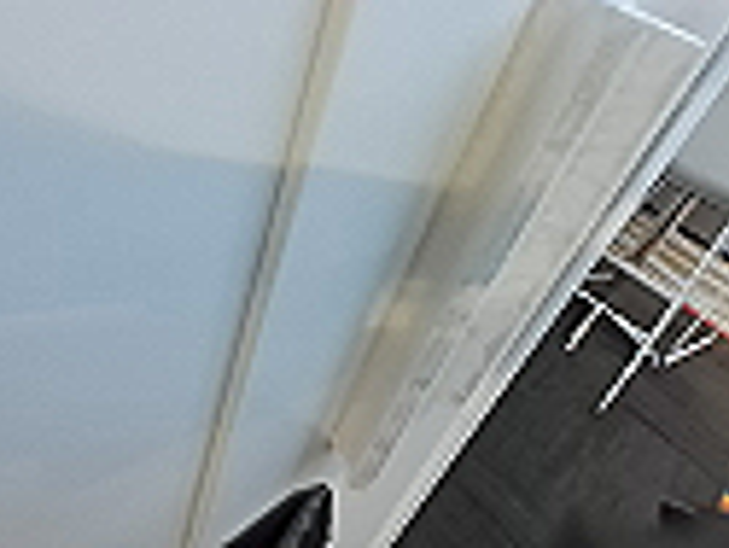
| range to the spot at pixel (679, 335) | 216.7 centimeters |
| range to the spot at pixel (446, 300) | 18.1 centimeters |
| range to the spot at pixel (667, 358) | 200.7 centimeters |
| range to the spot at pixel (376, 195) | 15.3 centimeters |
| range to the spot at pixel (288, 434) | 23.0 centimeters |
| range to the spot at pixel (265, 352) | 17.0 centimeters |
